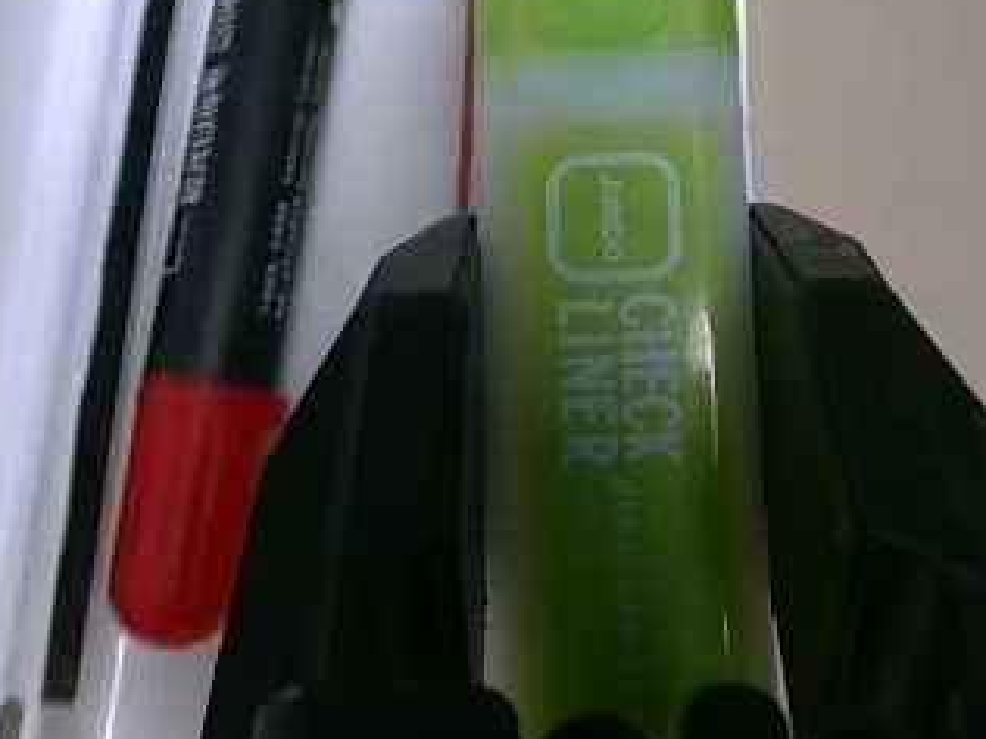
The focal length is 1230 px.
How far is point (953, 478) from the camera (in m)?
0.082
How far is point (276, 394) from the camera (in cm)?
15.9
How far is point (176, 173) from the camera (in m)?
0.170
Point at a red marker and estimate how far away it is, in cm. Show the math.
Position in the image: (210, 406)
Opposite edges: (179, 200), (302, 223)
Size in pixels = √((302 - 179)² + (223 - 200)²) = 125 px
Physical size ≈ 1.6 cm
Depth = focal length · physical size / size in pixels = 1230 · 1.6 / 125 = 15.7 cm
